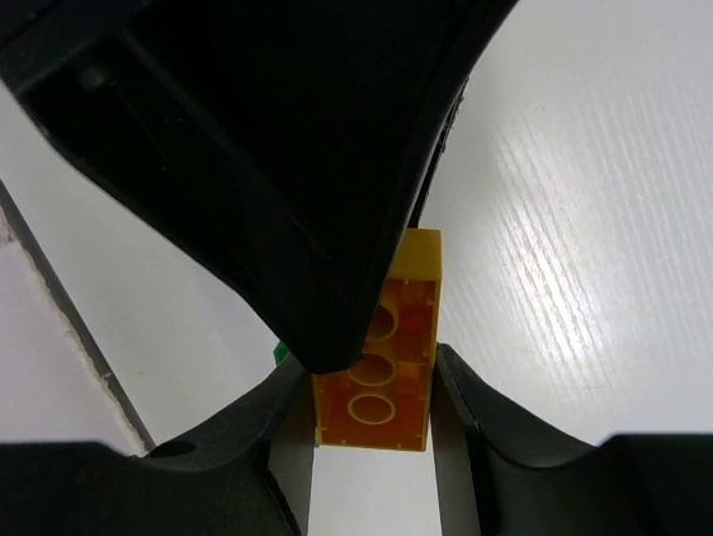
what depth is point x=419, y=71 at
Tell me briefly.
From the viewpoint of this photo, point x=419, y=71 is 0.070 meters away.

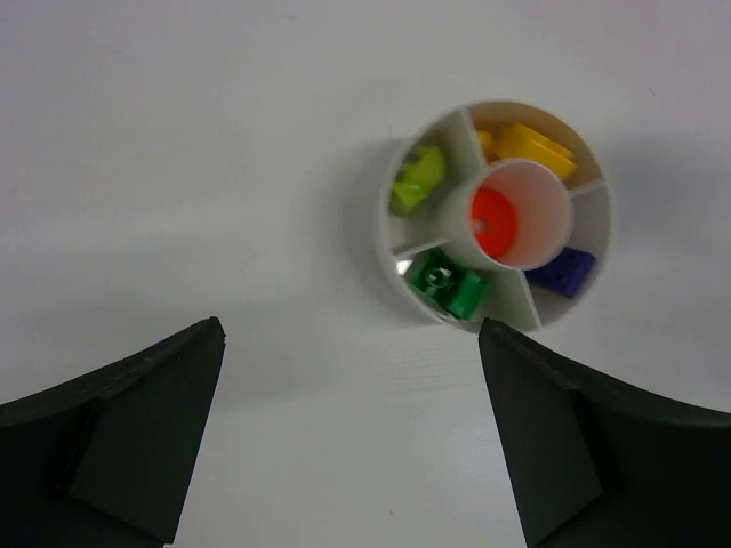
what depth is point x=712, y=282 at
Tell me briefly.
From the viewpoint of this photo, point x=712, y=282 is 0.393 meters away.

